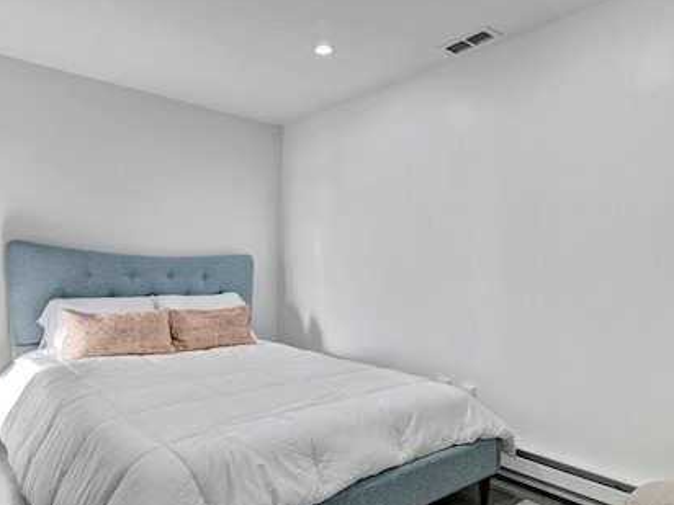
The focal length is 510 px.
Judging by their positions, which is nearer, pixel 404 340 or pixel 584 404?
pixel 584 404

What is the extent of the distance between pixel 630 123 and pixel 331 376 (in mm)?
1946

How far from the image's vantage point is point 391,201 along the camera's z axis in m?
3.71

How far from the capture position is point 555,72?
9.29ft

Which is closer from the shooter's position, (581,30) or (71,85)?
(581,30)

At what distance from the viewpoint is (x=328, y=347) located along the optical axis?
13.9 feet

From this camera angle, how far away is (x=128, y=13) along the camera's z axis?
274cm

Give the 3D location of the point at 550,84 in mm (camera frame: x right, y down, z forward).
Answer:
(1166, -920, 2853)

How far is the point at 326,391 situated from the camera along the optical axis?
2.38 meters

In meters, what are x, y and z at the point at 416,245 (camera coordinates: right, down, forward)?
(0.54, -0.04, 3.53)

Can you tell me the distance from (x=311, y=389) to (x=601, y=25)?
233 cm

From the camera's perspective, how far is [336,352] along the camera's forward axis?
164 inches

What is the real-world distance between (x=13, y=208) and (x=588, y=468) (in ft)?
12.3

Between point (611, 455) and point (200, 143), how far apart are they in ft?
11.8

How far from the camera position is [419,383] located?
255 cm

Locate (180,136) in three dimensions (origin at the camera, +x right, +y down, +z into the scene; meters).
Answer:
(-1.27, -0.94, 4.15)

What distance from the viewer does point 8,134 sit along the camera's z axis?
10.9 feet

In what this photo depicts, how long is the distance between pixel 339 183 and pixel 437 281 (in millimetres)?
1259

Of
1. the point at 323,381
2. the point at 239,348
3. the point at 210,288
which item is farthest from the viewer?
the point at 210,288

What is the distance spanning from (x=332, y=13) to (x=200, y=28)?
0.77 metres

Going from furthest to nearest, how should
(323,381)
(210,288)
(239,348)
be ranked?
(210,288) → (239,348) → (323,381)

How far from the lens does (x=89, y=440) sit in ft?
5.98
